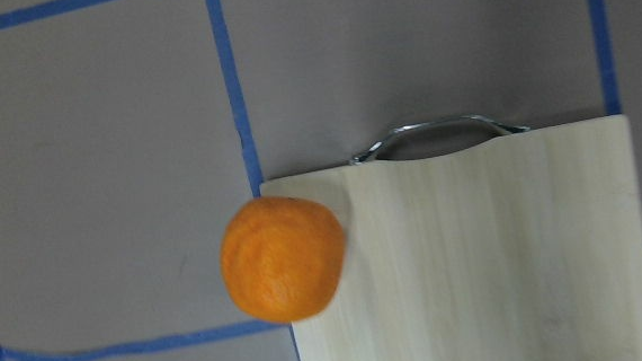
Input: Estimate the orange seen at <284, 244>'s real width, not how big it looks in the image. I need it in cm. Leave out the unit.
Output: 6.9
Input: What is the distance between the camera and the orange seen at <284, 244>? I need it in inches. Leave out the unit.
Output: 11.1
